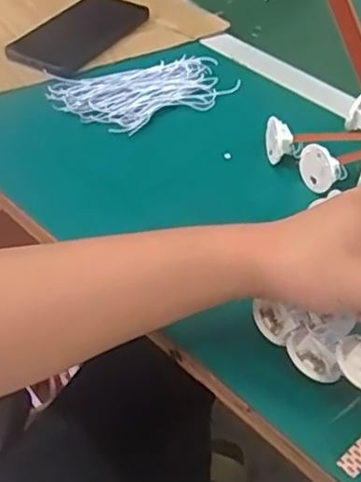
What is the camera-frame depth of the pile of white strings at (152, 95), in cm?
61.0
